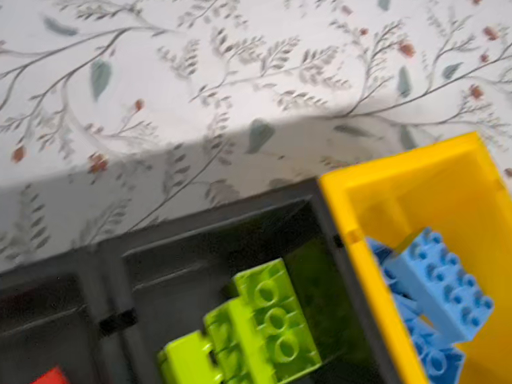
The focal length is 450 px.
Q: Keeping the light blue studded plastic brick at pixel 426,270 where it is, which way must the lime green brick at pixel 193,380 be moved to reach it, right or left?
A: right
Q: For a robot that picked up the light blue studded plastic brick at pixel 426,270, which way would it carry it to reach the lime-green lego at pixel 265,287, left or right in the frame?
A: left
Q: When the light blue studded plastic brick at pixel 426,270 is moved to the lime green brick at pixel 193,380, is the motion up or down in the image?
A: down
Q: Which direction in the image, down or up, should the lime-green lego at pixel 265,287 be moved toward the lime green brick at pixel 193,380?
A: down
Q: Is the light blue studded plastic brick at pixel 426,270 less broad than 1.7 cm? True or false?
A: False
